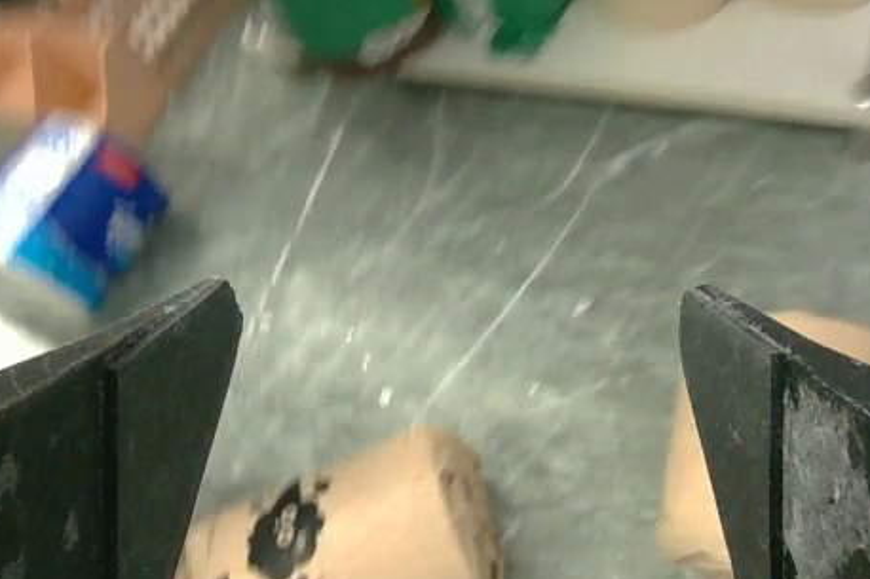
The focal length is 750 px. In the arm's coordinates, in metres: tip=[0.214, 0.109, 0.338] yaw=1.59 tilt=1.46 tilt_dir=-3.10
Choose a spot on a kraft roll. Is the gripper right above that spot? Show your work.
Kraft roll: at (690, 528)
Spot straight below the gripper: (595, 547)
Gap right in the picture: about 0.050 m
Gap up in the picture: about -0.005 m (as if seen from straight overhead; perspective puts the point's pixel above the landing spot)
Picture right, in the arm's axes = (cos(yaw), sin(yaw)) = (cos(1.59), sin(1.59)) = (-0.019, 1.000)
Picture up, in the arm's axes = (-sin(yaw), cos(yaw)) = (-1.000, -0.019)
Move = gap right * picture right + gap up * picture up = 0.050 * (-0.019, 1.000) + (-0.005) * (-1.000, -0.019) = (0.004, 0.050) m
New position = tip + move = (0.214, 0.109) + (0.004, 0.050) = (0.218, 0.159) m
Length of the move = sqrt(0.004^2 + 0.050^2) = 0.050 m
Lined up (within 0.02 m)? 0.050 >= 0.02, so no
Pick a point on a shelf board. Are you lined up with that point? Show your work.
Shelf board: at (762, 59)
Spot straight below the gripper: (595, 547)
Gap right in the picture: about 0.140 m
Gap up in the picture: about 0.291 m
Picture right, in the arm's axes = (cos(yaw), sin(yaw)) = (cos(1.59), sin(1.59)) = (-0.019, 1.000)
Picture up, in the arm's axes = (-sin(yaw), cos(yaw)) = (-1.000, -0.019)
Move = gap right * picture right + gap up * picture up = 0.140 * (-0.019, 1.000) + 0.291 * (-1.000, -0.019) = (-0.294, 0.134) m
New position = tip + move = (0.214, 0.109) + (-0.294, 0.134) = (-0.080, 0.243) m
Length of the move = sqrt((-0.294)^2 + 0.134^2) = 0.323 m
Lined up (within 0.02 m)? 0.323 >= 0.02, so no
